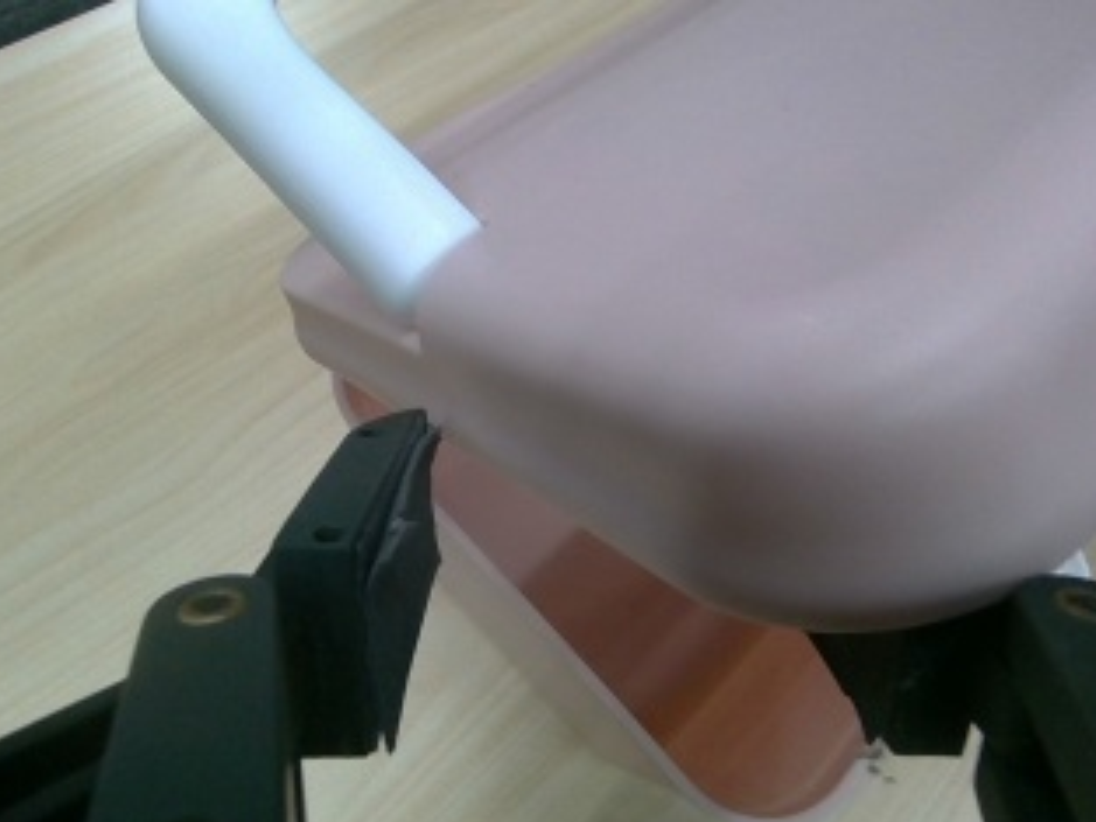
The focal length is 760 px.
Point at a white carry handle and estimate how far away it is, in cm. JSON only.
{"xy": [379, 211], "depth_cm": 11.1}
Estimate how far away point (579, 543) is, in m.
0.299
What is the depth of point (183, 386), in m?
0.310
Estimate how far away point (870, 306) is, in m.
0.067
